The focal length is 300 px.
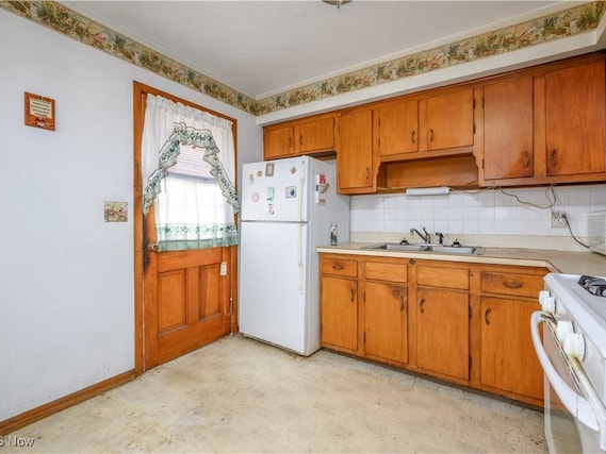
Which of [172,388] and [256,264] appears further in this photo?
[256,264]

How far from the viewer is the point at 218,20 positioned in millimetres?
2008

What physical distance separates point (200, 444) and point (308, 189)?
71.5 inches

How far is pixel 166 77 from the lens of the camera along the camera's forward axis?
95.5 inches

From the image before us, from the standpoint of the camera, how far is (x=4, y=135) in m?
1.67

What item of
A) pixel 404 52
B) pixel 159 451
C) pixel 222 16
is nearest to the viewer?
pixel 159 451

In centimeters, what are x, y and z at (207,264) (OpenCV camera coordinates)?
(-87, 34, 278)

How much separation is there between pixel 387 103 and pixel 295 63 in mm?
853

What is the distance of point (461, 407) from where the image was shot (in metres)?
1.82

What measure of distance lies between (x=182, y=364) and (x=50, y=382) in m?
0.82

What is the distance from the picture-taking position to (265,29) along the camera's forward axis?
82.0 inches

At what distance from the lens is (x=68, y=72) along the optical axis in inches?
75.1

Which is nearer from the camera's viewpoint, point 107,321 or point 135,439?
point 135,439

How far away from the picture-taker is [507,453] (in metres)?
1.45

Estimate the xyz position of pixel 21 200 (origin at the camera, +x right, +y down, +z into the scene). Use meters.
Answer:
(-1.55, -0.15, 1.72)

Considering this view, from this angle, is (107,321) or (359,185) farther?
(359,185)

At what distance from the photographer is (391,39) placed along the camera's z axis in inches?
85.8

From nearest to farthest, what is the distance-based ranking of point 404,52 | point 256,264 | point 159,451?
point 159,451
point 404,52
point 256,264

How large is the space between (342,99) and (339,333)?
2057 millimetres

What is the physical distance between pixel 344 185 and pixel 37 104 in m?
2.17

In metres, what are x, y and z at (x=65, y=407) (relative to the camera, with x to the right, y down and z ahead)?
(-1.45, 1.11, 1.89)

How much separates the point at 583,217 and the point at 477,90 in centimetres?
119

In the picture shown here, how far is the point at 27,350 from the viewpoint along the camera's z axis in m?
1.75
